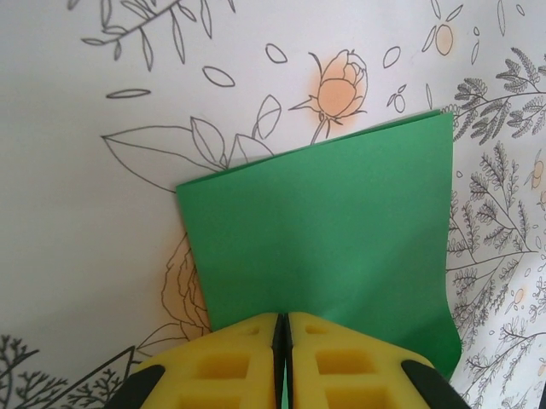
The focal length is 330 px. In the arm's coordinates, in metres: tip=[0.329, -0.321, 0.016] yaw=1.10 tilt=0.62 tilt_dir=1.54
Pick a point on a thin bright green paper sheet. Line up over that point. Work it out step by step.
Thin bright green paper sheet: pixel (328, 230)
Going straight down, the gripper lands at: (281, 325)
Offset right in the picture ≈ 0.016 m
Offset up in the picture ≈ 0.026 m
Picture right, in the arm's axes = (cos(yaw), sin(yaw)) = (cos(1.10), sin(1.10)) = (0.454, 0.891)
Picture up, in the arm's axes = (-sin(yaw), cos(yaw)) = (-0.891, 0.454)
Move = offset right × picture right + offset up × picture up = 0.016 × (0.454, 0.891) + 0.026 × (-0.891, 0.454) = (-0.016, 0.026) m
Goal = tip + move = (0.329, -0.321) + (-0.016, 0.026) = (0.313, -0.295) m
Distance to move = √((-0.016)² + 0.026²) = 0.031 m
Already lined up (within 0.02 m)? 0.031 ≥ 0.02, so no
